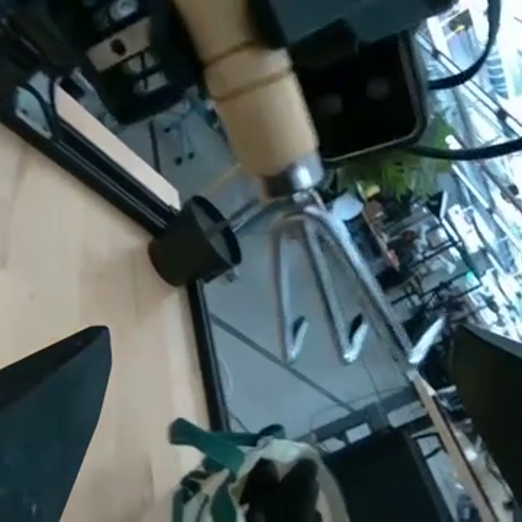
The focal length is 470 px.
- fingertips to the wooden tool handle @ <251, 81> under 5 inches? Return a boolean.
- True
